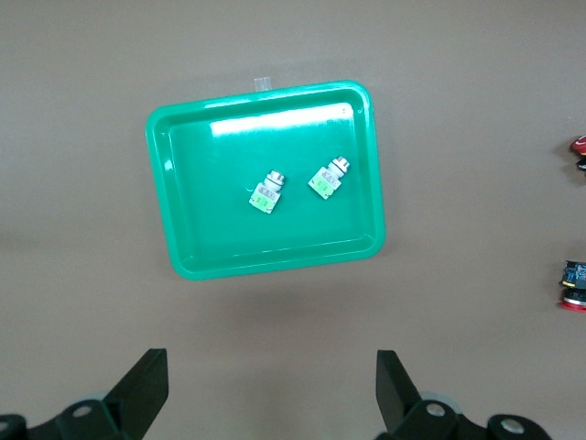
- distance from camera to the spot at 101,72: 52.6cm
- the spot at 84,129 depth from viewpoint: 54.0cm
- the spot at 268,126 depth from viewpoint: 53.8cm
